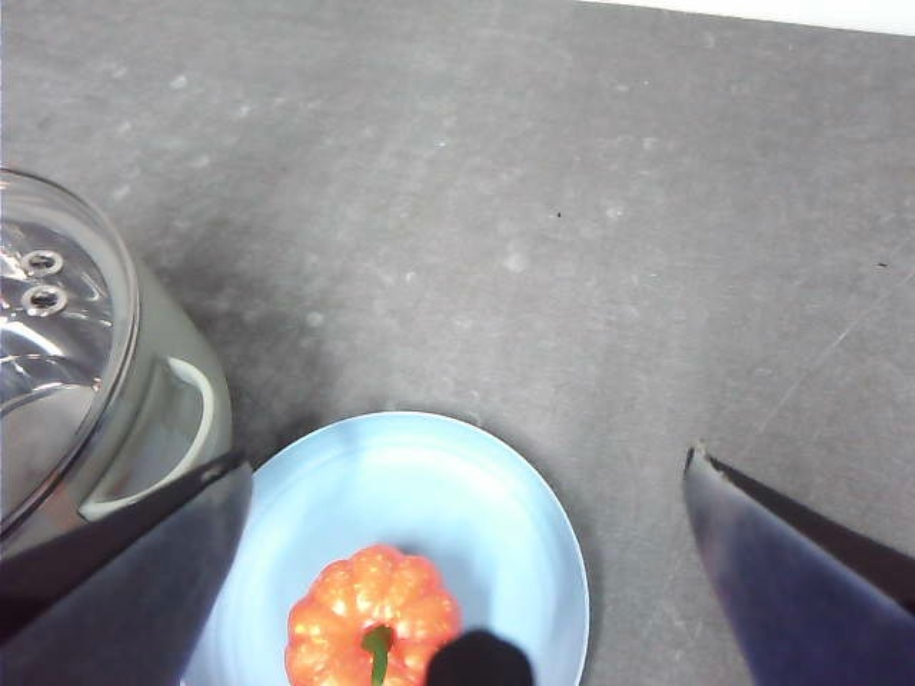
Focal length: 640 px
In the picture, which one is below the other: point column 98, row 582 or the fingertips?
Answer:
point column 98, row 582
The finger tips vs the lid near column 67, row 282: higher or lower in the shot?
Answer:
lower
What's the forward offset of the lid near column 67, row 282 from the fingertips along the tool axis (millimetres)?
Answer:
204 mm
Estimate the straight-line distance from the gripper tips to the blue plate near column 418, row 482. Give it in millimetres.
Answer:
240 mm
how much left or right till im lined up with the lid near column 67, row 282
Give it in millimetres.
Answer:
204 mm to the left
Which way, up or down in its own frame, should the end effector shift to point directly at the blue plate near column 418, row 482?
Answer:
down
